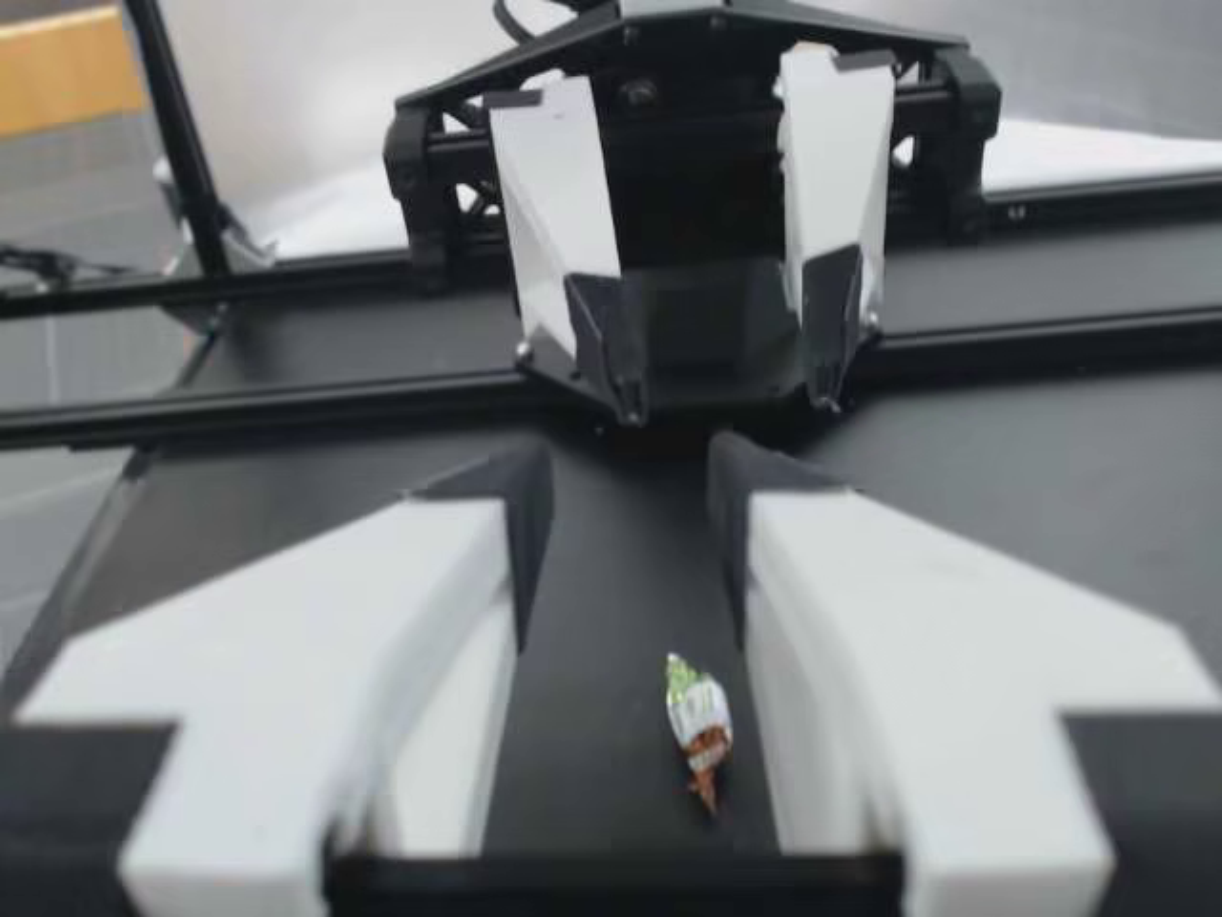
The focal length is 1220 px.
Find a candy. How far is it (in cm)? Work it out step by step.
Location: (701, 726)
Edge pixels: (675, 736), (733, 724)
Size in the image = sqrt((733 - 675)**2 + (736 - 724)**2) = 59 px
True size ~ 2.2 cm
Distance from the camera = focal length * true size / size in the image = 1220 * 2.2 / 59 = 45.5 cm
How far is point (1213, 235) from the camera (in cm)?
76.6
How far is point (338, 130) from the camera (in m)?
0.854
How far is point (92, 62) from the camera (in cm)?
380.5
